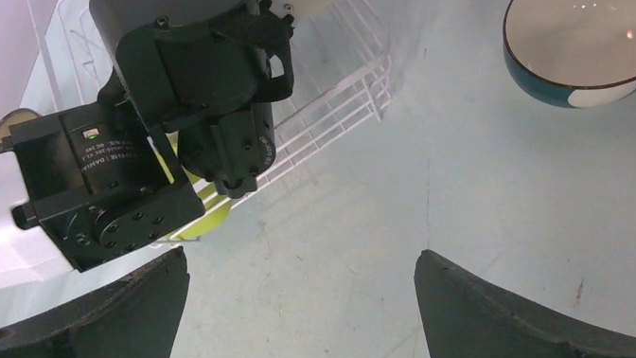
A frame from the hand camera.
| lateral correction for the teal bowl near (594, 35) | right |
| the teal bowl along-axis distance ahead of gripper | 0.232 m |
